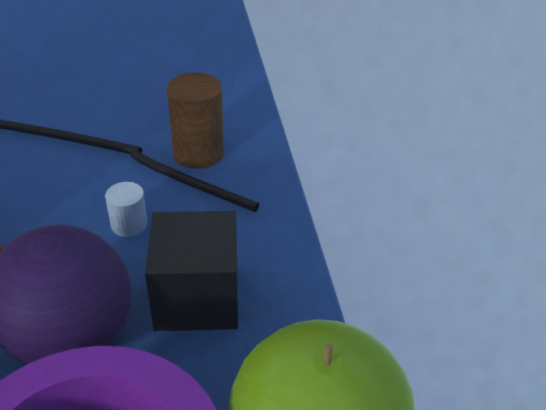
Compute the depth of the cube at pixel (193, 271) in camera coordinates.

328 millimeters

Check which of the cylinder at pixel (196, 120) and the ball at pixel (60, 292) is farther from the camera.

the cylinder

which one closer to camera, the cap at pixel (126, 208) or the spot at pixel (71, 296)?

the spot at pixel (71, 296)

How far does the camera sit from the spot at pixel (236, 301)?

342 millimeters

